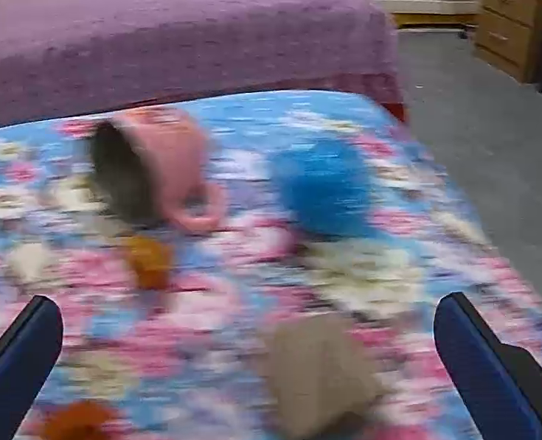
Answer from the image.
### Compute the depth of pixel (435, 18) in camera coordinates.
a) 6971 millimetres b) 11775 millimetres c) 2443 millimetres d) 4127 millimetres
c) 2443 millimetres

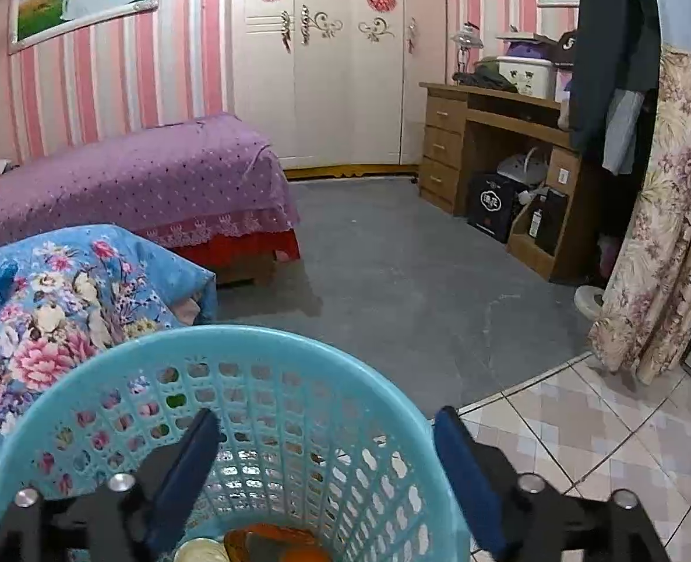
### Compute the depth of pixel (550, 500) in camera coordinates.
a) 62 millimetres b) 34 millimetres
a) 62 millimetres

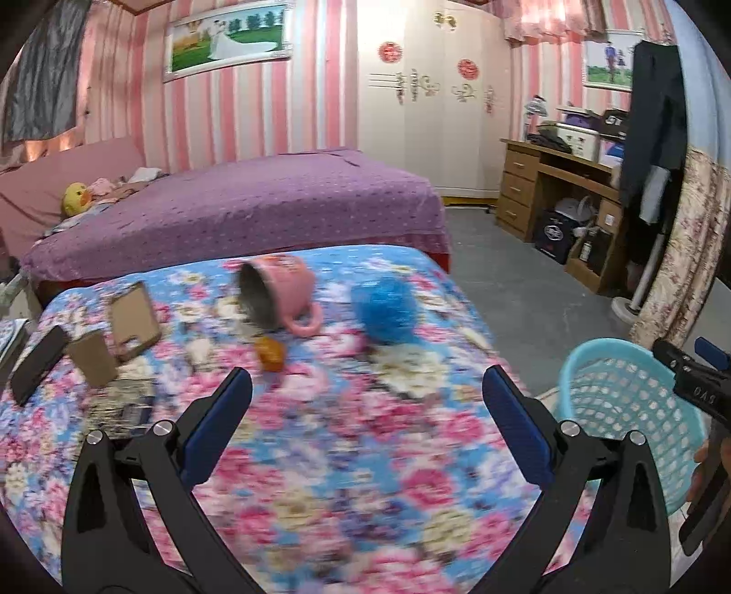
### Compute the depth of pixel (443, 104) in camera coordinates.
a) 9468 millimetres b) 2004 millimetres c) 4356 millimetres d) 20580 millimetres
b) 2004 millimetres

